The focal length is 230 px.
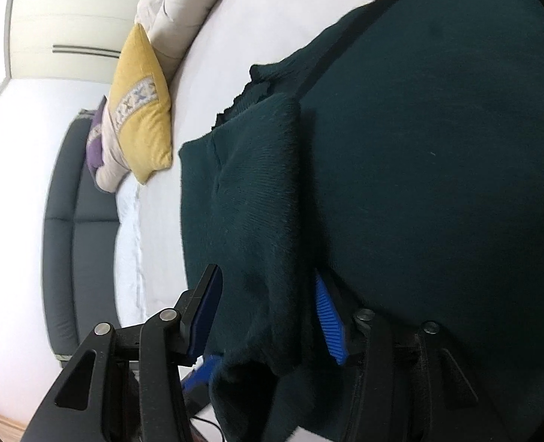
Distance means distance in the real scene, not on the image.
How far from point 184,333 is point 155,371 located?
0.024 meters

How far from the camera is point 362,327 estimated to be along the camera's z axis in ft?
0.252

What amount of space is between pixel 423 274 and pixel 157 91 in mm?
593

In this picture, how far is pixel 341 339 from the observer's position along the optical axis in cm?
7.3

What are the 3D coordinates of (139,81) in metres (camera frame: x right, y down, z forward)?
(-0.320, -0.335, 0.417)

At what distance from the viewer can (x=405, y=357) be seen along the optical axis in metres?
0.062

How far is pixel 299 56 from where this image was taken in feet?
0.475

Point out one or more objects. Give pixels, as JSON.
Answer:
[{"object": "cushion", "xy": [141, 113]}, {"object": "dark grey headboard", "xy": [84, 215]}, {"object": "garment", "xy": [422, 158]}]

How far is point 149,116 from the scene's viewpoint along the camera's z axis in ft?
1.461

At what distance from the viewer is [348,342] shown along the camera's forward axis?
0.230 feet

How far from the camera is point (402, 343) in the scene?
6.7 cm

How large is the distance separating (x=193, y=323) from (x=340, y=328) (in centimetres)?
5.5

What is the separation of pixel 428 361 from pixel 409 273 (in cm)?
4.5

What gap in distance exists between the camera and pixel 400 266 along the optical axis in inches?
3.70

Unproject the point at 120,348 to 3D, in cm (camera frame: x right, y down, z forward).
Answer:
(-5.4, 4.6, 6.0)
